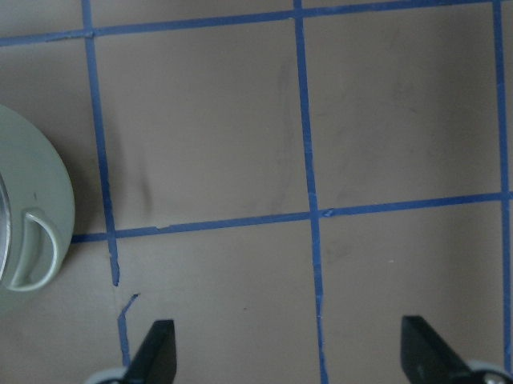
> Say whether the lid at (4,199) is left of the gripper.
yes
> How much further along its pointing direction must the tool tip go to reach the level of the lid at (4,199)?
5.6 in
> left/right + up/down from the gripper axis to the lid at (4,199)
8.6 in left, 1.5 in up
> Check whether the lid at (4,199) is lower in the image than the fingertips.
no
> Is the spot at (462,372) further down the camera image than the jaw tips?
yes
